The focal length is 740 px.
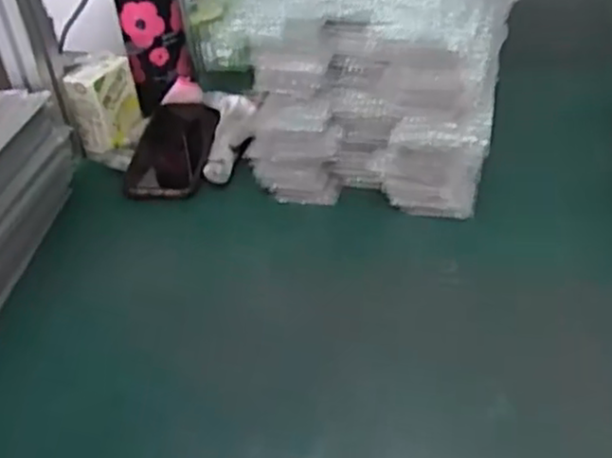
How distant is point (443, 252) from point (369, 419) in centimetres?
19.2

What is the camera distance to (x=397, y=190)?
71.6 centimetres

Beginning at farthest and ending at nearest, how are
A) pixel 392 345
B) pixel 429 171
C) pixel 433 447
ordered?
pixel 429 171 > pixel 392 345 > pixel 433 447

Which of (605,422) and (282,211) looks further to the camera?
(282,211)

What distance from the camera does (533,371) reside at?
0.565m

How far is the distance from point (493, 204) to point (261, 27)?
28.8 cm

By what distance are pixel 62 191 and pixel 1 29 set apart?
0.175 meters

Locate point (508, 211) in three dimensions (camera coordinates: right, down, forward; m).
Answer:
(0.199, -0.017, 0.721)

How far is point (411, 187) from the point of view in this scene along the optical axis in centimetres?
70.6

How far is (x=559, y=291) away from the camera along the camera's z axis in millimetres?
626

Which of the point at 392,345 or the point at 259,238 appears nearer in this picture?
the point at 392,345

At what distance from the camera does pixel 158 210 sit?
2.497 feet

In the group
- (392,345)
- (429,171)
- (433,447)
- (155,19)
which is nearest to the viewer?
(433,447)

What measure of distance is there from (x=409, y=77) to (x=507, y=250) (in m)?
0.182

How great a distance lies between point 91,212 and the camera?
2.488 feet

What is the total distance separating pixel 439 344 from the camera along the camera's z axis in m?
0.581

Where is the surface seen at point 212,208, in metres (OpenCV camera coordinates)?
(-0.096, -0.021, 0.762)

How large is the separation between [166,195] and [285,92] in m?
0.176

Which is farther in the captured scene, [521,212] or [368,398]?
[521,212]

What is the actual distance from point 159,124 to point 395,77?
40.5 cm

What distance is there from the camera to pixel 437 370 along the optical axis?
56.4 cm

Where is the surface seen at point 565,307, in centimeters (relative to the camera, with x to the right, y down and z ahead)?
(21.5, 6.5, 61.2)

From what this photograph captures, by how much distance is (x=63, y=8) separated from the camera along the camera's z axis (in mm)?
1071
